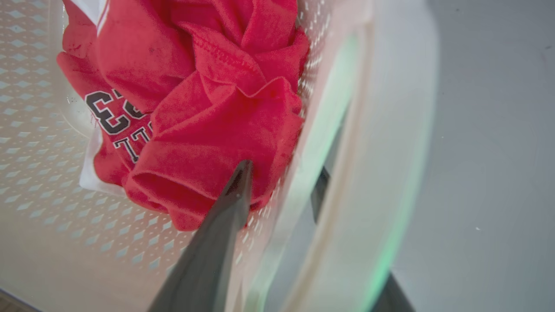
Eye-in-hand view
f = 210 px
Prompt: I'd like the distance from the camera to the surface at (475,203).
A) 46.0cm
B) 21.7cm
Response: B

Prompt: What distance is the surface at (428,202) from the camera at?
A) 38.6cm
B) 22.4cm
Response: B

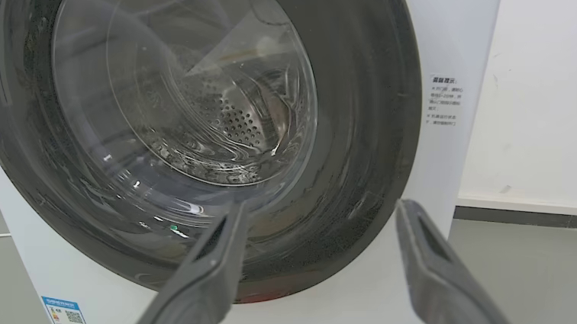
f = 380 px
Prompt: I'd like the distance from the camera to the surface at (563,80).
A) 25.7cm
B) 13.9cm
C) 88.5cm
D) 47.7cm
Response: C

Prompt: What distance is the surface at (530,213) from the camera at?
A) 58.1cm
B) 18.4cm
C) 103.2cm
D) 32.7cm
Response: C

